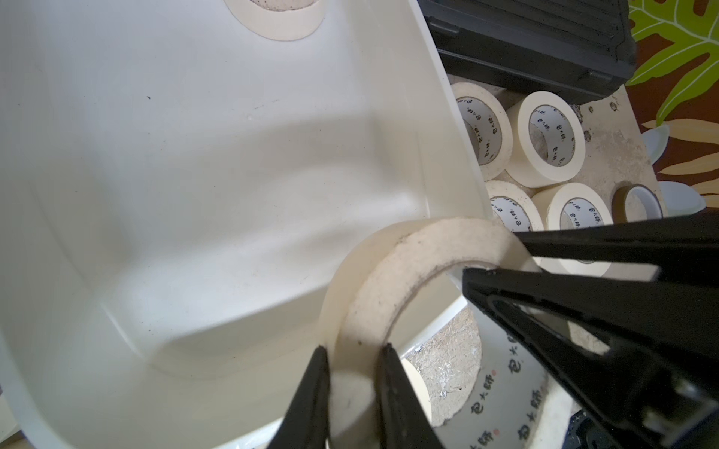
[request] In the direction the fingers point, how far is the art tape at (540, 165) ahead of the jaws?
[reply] 25.0 cm
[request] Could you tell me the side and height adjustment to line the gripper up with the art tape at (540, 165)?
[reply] 23.2 cm right, then 0.2 cm up
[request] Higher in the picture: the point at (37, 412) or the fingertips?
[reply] the fingertips
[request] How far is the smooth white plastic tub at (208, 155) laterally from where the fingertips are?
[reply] 14.5 cm left
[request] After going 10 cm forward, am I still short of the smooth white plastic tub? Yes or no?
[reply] yes
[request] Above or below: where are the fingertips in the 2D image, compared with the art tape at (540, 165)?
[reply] below
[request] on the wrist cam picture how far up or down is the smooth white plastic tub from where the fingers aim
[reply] 3.0 cm up
